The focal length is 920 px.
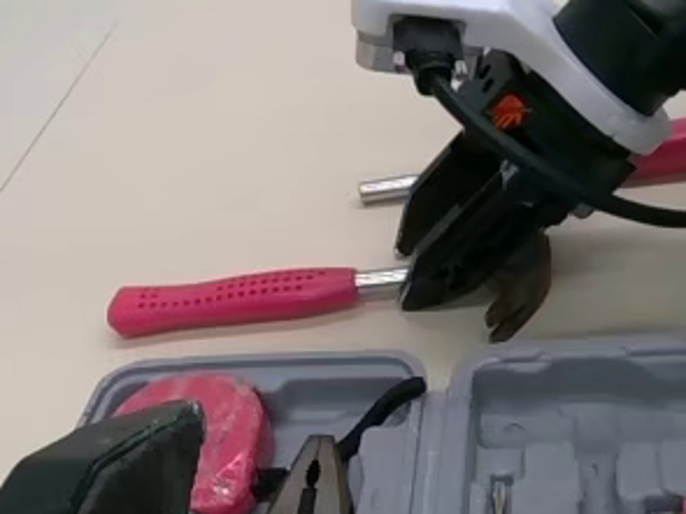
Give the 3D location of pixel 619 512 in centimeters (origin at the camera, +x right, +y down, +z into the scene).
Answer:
(7.9, 7.3, 25.1)

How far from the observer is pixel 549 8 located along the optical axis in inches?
11.78

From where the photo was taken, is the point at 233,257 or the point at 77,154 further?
the point at 77,154

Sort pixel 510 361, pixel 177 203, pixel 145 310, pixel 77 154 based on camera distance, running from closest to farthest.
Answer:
pixel 510 361 → pixel 145 310 → pixel 177 203 → pixel 77 154

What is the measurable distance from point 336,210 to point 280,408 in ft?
0.43

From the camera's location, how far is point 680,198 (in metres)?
0.38

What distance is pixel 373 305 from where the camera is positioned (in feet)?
1.20

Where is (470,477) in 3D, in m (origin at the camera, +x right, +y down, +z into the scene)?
(0.038, 0.066, 0.267)

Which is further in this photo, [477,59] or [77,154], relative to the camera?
[77,154]

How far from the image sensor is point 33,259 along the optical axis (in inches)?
17.69

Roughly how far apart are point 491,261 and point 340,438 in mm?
86

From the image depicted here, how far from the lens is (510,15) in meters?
0.28

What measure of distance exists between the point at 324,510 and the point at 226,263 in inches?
6.54

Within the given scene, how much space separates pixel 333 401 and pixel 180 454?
0.729 ft

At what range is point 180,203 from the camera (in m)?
0.46

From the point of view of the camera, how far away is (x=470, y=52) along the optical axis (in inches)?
11.37

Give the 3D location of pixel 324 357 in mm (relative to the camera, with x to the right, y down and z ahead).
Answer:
(-6, 34, 314)

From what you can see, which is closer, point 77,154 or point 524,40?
point 524,40

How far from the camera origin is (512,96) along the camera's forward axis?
29.7cm

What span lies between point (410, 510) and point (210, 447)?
71 mm

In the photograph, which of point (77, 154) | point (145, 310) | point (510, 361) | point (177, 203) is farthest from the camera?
point (77, 154)

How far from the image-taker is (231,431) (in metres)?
0.30

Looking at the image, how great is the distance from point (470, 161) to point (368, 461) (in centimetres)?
12.1
